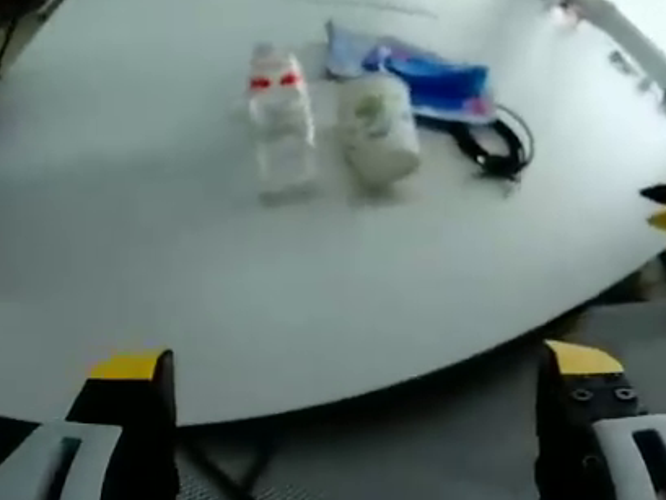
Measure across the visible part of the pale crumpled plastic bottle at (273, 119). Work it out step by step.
Real size ≈ 5.1 cm
Edges: (252, 122), (312, 114)
Size in the image = √((312 - 252)² + (122 - 114)²) = 61 px
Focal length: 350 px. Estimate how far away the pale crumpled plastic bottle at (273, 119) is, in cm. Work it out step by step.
Depth = focal length · real size / size in the image = 350 · 5.1 / 61 = 29.3 cm
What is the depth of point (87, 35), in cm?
35.2
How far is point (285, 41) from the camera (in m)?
0.415
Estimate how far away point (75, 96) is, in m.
0.285
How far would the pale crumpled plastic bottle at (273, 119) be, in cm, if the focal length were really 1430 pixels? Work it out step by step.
Depth = focal length · real size / size in the image = 1430 · 5.1 / 61 = 119.6 cm
